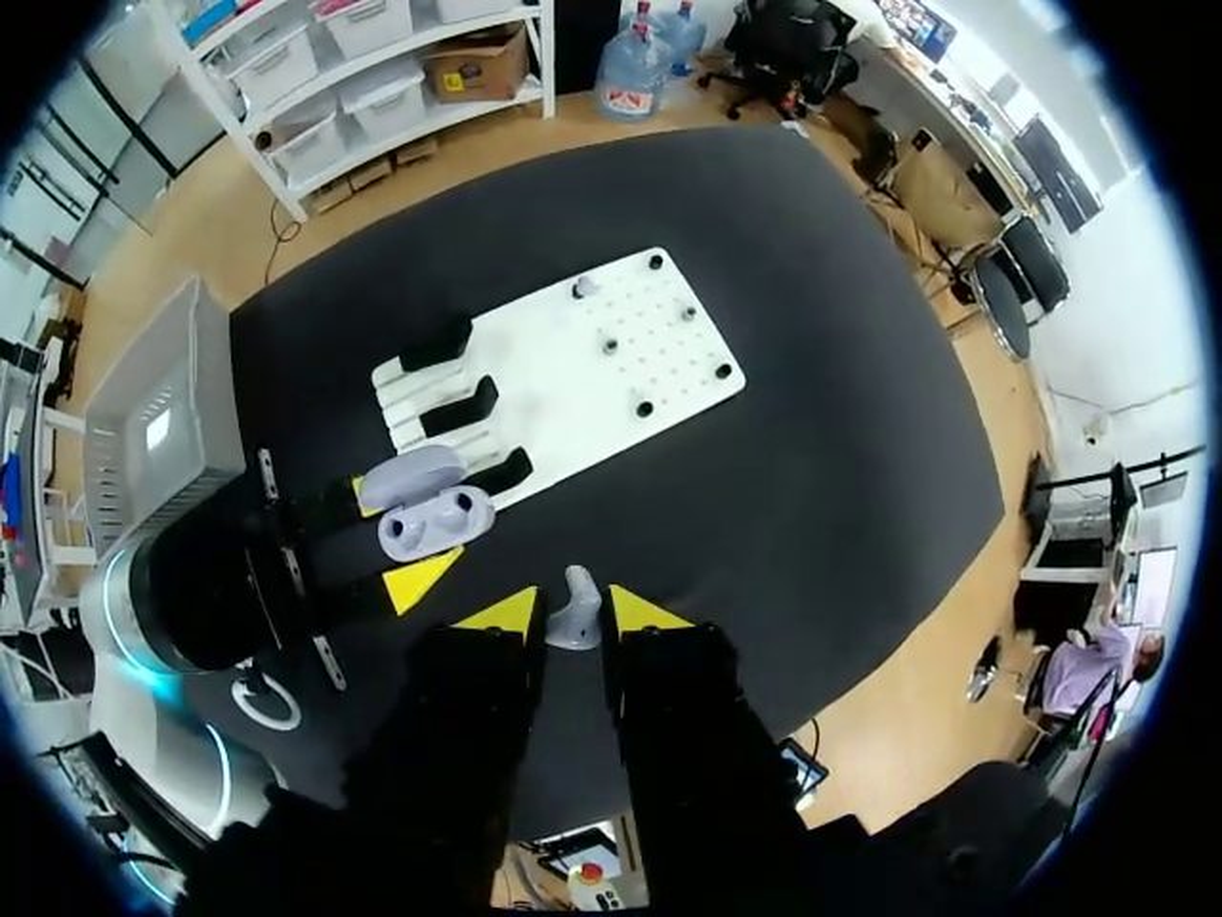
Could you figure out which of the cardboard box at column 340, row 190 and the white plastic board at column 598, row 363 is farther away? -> cardboard box
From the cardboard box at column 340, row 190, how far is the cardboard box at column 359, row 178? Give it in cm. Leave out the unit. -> 9.1
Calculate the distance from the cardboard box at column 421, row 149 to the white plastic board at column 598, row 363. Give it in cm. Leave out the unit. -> 155.2
